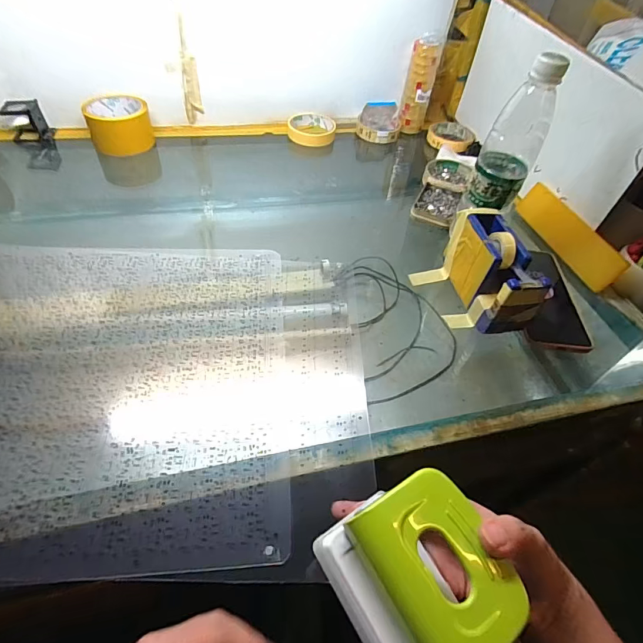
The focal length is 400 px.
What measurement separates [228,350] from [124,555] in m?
0.19

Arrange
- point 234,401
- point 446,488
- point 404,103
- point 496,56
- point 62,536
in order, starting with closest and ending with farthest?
point 446,488, point 62,536, point 234,401, point 496,56, point 404,103

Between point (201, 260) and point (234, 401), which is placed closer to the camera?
point (234, 401)

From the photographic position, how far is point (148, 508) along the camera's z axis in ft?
1.00

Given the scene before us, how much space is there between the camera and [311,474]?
330mm

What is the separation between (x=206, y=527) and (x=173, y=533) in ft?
0.08

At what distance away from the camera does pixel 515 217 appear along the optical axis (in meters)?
0.63

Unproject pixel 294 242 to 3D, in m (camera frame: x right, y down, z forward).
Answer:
(-0.061, -0.182, 0.920)

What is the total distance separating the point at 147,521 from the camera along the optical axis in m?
0.30

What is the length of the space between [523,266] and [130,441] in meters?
0.42

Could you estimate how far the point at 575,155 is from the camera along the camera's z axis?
55.4cm

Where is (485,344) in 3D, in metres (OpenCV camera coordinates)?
(0.277, 0.038, 0.676)

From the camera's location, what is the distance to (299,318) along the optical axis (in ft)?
1.46

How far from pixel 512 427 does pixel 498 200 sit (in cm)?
27.1

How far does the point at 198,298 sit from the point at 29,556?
0.27 metres

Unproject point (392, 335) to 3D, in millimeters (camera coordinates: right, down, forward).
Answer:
(119, 24, 667)

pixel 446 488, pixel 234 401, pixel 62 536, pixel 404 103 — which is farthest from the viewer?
pixel 404 103

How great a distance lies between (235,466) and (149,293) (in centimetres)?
22.8

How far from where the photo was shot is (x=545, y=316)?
0.70 m

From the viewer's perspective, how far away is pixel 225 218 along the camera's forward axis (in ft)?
2.88

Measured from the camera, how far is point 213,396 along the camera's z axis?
37.3cm

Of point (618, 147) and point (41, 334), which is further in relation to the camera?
point (618, 147)

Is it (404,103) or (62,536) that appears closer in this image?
(62,536)
